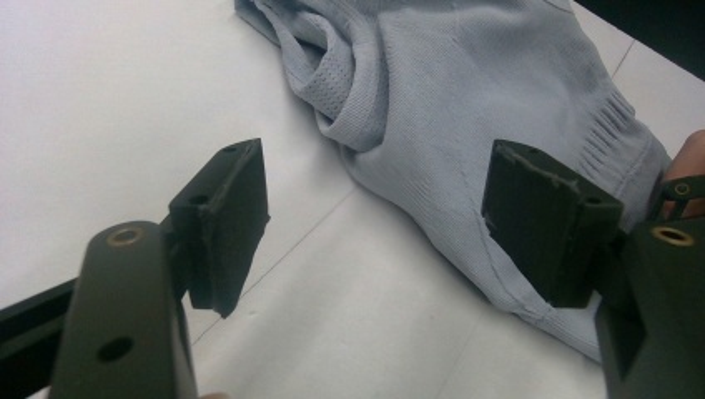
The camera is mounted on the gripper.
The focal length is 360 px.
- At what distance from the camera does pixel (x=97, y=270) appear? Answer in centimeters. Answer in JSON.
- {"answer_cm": 6.2}
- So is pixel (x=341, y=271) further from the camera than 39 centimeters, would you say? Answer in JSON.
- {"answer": false}
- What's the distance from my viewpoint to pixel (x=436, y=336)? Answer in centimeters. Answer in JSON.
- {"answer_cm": 17.3}
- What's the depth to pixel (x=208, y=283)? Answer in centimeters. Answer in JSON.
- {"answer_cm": 7.7}
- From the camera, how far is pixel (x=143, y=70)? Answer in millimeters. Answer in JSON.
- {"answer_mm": 203}
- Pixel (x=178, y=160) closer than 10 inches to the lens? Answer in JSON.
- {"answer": true}
